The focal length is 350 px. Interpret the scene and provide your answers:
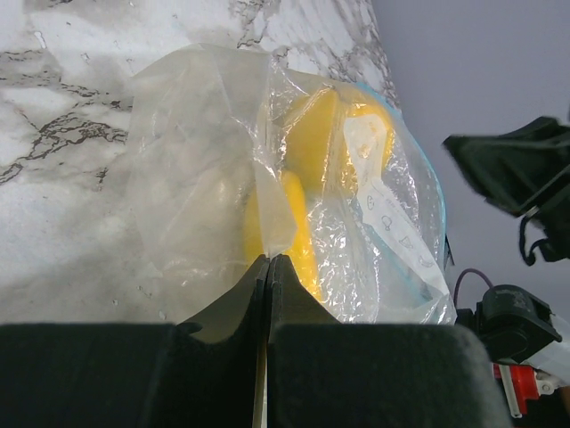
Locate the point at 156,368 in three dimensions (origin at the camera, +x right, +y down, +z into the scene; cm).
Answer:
(-1.2, 1.3, 3.1)

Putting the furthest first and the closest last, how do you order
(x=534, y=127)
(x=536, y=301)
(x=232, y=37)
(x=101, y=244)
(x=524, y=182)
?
(x=536, y=301) → (x=534, y=127) → (x=524, y=182) → (x=232, y=37) → (x=101, y=244)

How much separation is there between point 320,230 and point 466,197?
61.9cm

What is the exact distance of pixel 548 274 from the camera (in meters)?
0.68

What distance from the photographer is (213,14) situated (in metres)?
0.23

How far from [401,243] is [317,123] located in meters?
0.08

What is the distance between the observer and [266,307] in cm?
9.4

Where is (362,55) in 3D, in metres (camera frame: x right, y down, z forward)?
(0.109, -0.240, 0.512)

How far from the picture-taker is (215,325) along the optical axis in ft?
0.25

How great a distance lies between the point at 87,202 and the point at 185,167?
1.82 inches

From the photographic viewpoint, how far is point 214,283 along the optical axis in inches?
6.41

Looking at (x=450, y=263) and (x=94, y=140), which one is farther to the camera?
(x=450, y=263)

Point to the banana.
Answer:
(304, 249)

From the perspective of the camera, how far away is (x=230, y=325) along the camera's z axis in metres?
0.08

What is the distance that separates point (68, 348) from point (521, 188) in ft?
1.23

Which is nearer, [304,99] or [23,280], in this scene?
[23,280]

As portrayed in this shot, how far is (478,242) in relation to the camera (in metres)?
0.72

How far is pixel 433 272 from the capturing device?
199 mm
